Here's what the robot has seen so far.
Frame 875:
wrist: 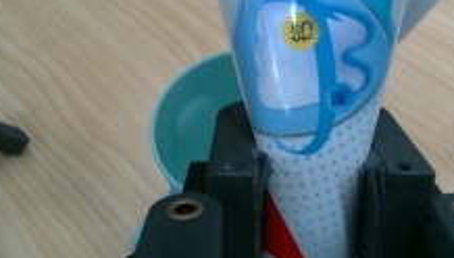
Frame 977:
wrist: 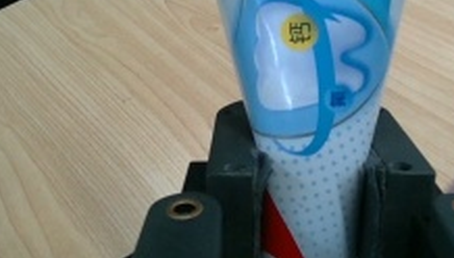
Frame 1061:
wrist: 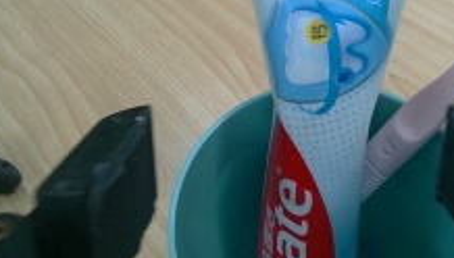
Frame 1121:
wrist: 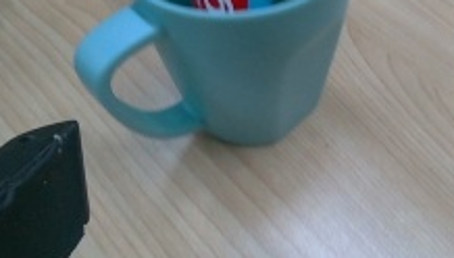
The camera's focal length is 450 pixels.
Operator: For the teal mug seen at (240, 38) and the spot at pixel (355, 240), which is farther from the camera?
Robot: The spot at pixel (355, 240).
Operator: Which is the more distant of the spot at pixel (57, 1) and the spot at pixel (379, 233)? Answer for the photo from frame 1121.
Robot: The spot at pixel (57, 1).
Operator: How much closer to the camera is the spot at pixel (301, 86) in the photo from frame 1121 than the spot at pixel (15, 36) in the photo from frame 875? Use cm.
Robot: 23.1 centimeters.
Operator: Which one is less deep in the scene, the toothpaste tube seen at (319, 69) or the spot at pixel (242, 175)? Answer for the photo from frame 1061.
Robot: The toothpaste tube seen at (319, 69).
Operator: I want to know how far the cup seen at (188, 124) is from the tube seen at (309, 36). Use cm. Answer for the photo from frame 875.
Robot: 17.7 centimeters.
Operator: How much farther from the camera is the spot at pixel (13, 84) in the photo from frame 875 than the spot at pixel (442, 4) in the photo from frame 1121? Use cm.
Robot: 12.5 centimeters.
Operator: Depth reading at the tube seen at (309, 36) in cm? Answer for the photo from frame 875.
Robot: 6.9 centimeters.
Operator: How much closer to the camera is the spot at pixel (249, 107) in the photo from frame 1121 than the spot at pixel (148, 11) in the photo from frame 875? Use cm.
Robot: 22.8 centimeters.
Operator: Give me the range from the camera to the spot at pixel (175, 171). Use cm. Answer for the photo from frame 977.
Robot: 26.7 centimeters.
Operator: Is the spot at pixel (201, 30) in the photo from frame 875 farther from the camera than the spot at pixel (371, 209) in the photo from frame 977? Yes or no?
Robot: Yes.
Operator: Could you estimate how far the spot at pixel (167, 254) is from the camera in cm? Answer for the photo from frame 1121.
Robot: 20.6 centimeters.
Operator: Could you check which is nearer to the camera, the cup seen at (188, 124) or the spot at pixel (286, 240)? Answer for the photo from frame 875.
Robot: The spot at pixel (286, 240).
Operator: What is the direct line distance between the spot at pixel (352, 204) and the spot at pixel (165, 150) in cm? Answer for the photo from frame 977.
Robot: 20.8 centimeters.
